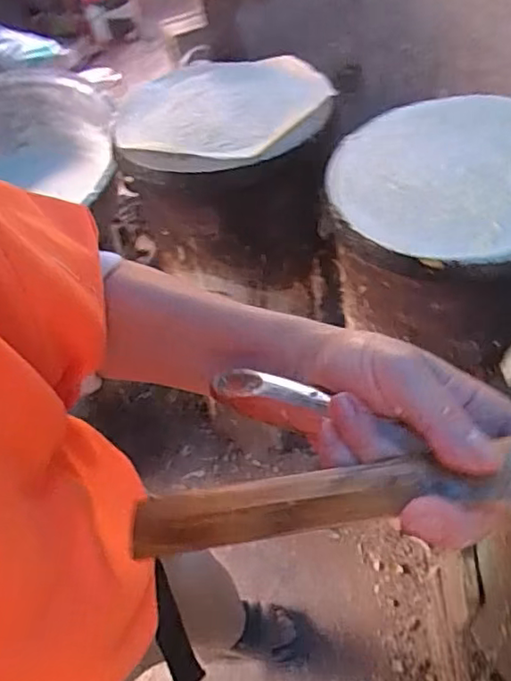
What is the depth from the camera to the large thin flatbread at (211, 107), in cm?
101.4
